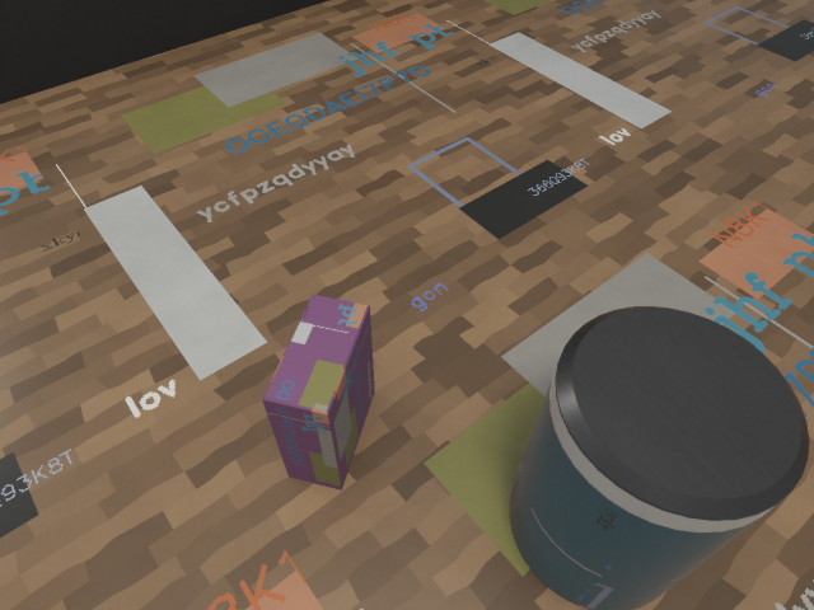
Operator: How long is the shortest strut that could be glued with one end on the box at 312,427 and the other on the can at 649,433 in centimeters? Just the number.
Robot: 7.5
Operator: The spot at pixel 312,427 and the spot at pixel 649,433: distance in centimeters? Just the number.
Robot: 12.2
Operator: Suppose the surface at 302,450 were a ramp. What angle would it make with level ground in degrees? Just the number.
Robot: 90
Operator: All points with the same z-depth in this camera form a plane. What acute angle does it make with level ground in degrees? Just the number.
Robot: 40
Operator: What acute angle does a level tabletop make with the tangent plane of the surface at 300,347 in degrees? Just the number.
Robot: 0
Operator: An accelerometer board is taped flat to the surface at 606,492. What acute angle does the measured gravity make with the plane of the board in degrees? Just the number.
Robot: 0
